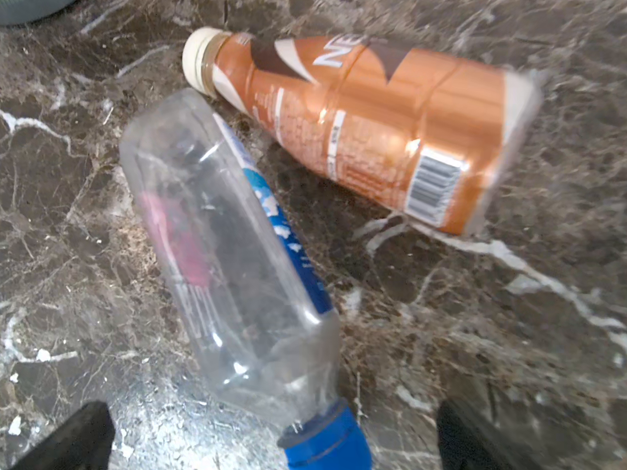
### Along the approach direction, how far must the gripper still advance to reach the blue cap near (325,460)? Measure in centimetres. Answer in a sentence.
Measured along the approach axis, the fingertips are short of the blue cap near (325,460) by 1.0 cm.

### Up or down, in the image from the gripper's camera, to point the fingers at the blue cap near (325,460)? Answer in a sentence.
In image space, the end effector points at the blue cap near (325,460) after moving down.

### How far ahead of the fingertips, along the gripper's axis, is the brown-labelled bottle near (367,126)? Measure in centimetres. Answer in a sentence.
Only counting the approach direction, the brown-labelled bottle near (367,126) is forward of the fingertip plane by 6.1 cm.

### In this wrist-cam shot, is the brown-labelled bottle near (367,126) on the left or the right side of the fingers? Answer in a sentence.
Relative to the gripper, the brown-labelled bottle near (367,126) is on the right.

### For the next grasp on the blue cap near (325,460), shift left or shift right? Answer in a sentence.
Aligning the TCP with the blue cap near (325,460) requires a shift to the right.

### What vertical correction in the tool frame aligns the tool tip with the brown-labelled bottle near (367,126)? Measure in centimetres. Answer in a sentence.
In the gripper frame, the vertical correction needed to align with the brown-labelled bottle near (367,126) is 6.2 cm up.

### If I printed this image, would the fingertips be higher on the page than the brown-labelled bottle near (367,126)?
No.

